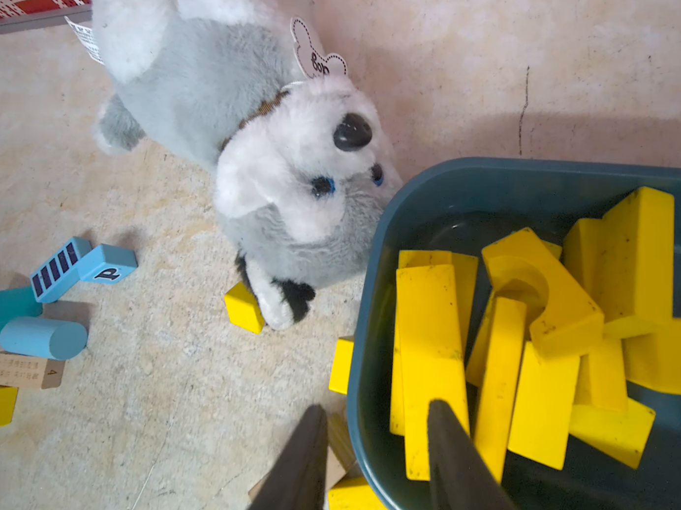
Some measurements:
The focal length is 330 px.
**Question:** Depth-wise, the point at (435, 359) or the point at (103, 269): which comes first?
**Answer:** the point at (435, 359)

**Question:** the camera and the point at (554, 427) less than 10 in apart?
**Answer:** yes

**Question:** What is the depth value of the point at (96, 74)?
**Answer:** 15.4 in

**Question:** Find the distance between the point at (103, 269) and the point at (554, 427).
**Answer:** 13.3 in

**Question:** Which is farther from the spot the photo was taken from, the point at (526, 453) or the point at (398, 23)?
**Answer:** the point at (398, 23)

**Question:** Depth of the point at (612, 480) from the viewer?
**Answer:** 6.6 in

**Question:** Work out how far the point at (526, 453) is from the point at (435, 359).
**Answer:** 2.4 in

**Question:** How far from the point at (96, 74) is the point at (398, 23)?
**Answer:** 13.5 in

